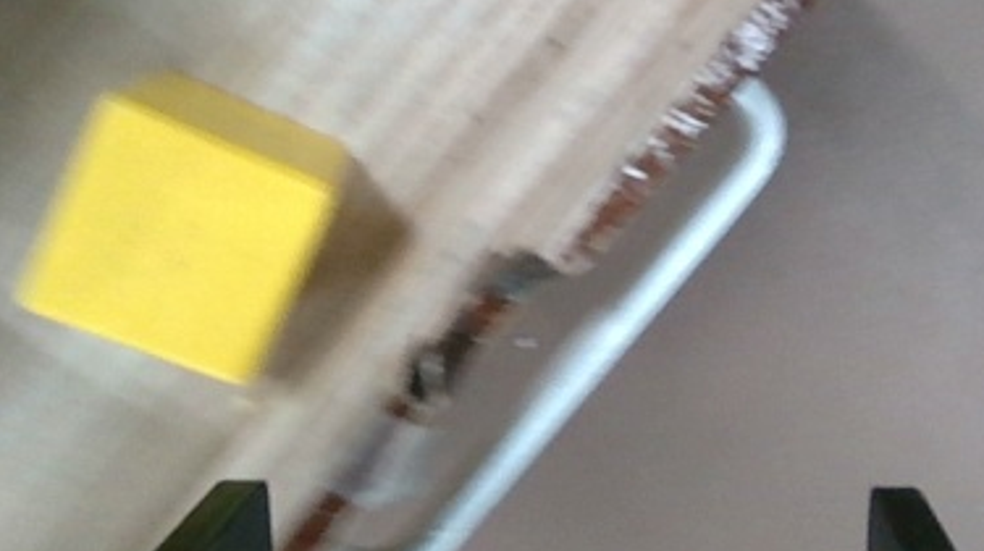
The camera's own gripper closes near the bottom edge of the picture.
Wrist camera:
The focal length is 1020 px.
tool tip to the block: 0.105 m.
